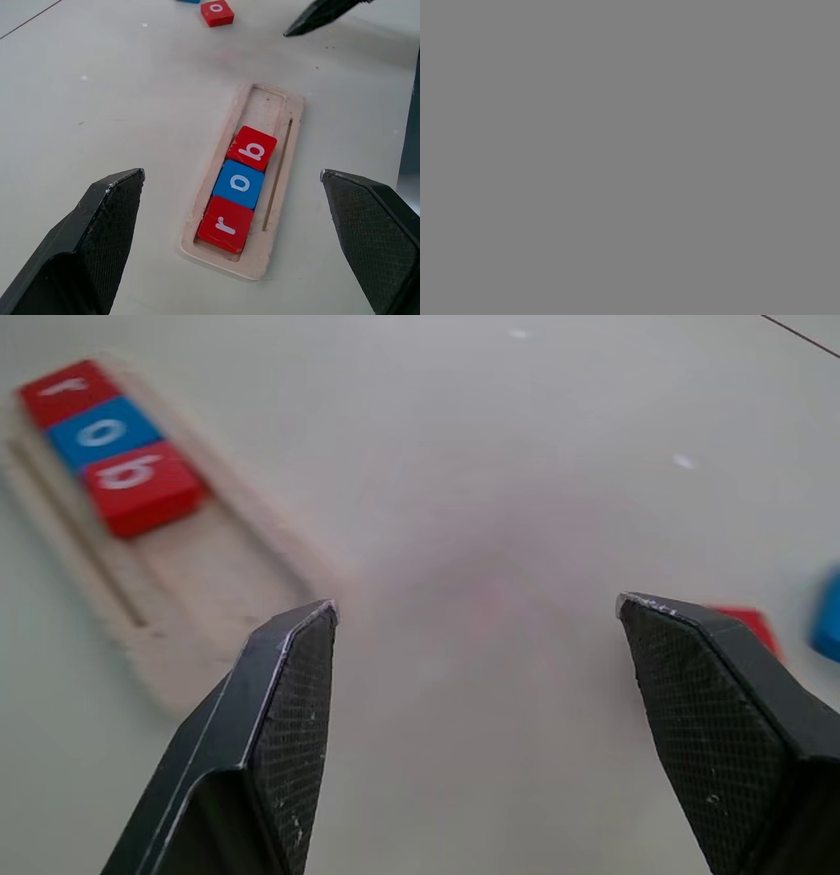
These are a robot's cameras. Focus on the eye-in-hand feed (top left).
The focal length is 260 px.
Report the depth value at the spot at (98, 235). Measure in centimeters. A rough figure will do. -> 7
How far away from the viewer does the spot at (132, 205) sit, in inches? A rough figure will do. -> 3
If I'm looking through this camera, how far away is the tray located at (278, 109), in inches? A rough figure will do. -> 9
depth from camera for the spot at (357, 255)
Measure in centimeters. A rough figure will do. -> 8
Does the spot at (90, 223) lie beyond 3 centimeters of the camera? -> Yes
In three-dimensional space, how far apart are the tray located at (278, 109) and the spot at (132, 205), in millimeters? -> 180
